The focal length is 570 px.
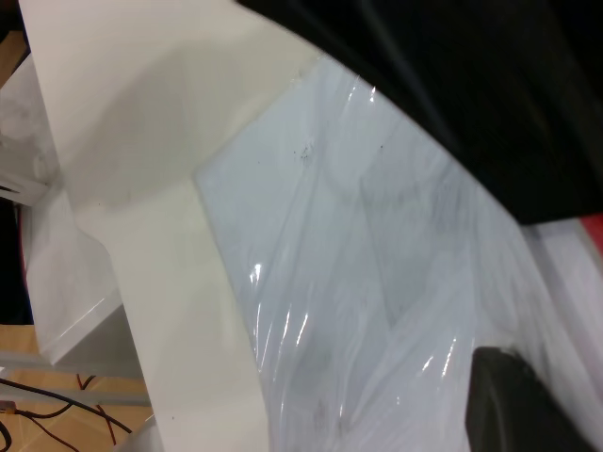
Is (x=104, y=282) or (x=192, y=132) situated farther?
(x=104, y=282)

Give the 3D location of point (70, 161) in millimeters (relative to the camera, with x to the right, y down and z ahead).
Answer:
(-186, -57, 474)

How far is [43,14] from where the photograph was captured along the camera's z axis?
566 mm

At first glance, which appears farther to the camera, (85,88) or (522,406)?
(85,88)

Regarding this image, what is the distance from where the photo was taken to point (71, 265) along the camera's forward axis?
2.843 ft

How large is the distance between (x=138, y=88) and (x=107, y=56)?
6.0 centimetres

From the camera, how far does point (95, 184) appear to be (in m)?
0.45

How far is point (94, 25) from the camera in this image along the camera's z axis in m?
0.51

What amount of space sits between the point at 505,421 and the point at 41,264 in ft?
3.04

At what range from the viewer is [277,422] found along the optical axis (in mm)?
297

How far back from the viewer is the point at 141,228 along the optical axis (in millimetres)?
404

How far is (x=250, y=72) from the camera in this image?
14.96 inches

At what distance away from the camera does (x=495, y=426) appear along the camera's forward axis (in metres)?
0.09

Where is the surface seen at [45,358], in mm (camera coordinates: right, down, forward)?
(-369, 188, 852)

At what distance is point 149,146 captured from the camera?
0.42 metres

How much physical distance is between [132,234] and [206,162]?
7.8cm

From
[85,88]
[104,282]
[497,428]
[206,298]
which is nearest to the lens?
[497,428]

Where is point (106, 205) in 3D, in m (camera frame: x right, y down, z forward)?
(-0.142, -0.019, 0.432)

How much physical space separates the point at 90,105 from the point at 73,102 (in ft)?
0.09

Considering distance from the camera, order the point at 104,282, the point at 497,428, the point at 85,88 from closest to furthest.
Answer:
1. the point at 497,428
2. the point at 85,88
3. the point at 104,282

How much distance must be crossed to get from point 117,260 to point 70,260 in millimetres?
509

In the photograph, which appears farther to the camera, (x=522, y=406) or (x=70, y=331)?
(x=70, y=331)

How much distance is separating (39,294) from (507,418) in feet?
3.01
